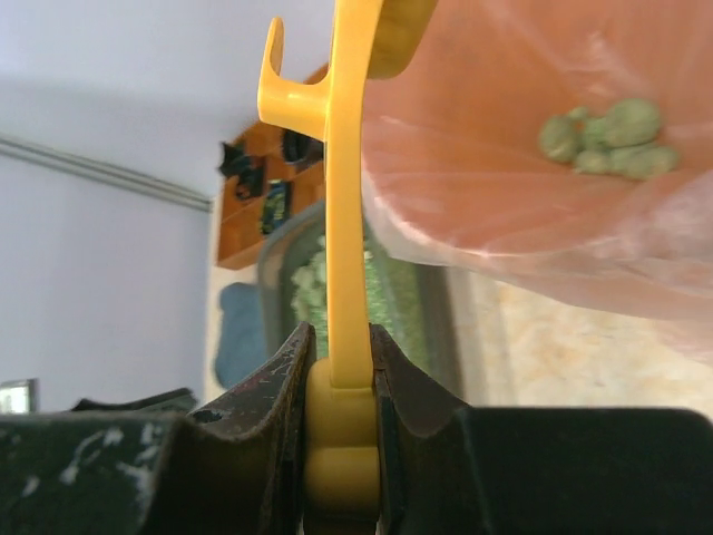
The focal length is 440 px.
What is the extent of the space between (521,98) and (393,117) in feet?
0.370

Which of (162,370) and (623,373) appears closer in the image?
(623,373)

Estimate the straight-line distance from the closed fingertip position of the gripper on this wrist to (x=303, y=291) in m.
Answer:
0.473

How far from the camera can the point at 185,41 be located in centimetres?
65.7

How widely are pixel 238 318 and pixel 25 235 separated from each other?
453 millimetres

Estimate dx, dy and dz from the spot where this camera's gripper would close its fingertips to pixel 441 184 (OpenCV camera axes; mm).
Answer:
(52, -70, 100)

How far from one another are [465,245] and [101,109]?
82.7cm

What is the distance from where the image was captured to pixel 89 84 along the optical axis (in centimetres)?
72.1

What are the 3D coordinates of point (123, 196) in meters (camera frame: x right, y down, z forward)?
(-0.512, -0.164, 0.952)

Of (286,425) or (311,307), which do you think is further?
(311,307)

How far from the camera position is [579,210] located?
232 millimetres

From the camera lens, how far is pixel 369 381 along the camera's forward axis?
0.101 m

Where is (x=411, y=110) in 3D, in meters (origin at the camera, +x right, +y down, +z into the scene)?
(0.035, -0.101, 0.274)

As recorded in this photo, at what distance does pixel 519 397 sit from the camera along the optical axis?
406 mm

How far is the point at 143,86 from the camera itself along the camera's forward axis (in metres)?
0.735

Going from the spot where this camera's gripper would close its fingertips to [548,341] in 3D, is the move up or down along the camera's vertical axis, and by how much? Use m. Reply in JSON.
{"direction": "down", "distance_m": 0.044}

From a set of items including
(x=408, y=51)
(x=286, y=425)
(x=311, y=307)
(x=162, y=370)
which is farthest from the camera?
(x=162, y=370)

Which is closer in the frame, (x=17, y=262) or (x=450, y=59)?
(x=450, y=59)

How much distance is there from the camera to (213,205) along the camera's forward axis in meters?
1.068

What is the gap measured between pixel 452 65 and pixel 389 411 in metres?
0.268

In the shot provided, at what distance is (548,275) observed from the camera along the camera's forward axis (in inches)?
6.49

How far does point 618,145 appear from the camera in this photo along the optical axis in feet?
0.986

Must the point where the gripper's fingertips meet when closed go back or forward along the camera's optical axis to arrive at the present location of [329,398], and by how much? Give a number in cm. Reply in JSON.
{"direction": "back", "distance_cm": 5.0}

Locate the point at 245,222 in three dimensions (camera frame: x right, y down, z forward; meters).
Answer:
(-0.199, -0.088, 0.784)

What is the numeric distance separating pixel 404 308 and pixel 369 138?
0.204 metres

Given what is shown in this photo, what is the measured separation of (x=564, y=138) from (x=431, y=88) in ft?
0.366

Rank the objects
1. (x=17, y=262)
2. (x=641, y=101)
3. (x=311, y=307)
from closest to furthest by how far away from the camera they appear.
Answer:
(x=641, y=101) < (x=311, y=307) < (x=17, y=262)
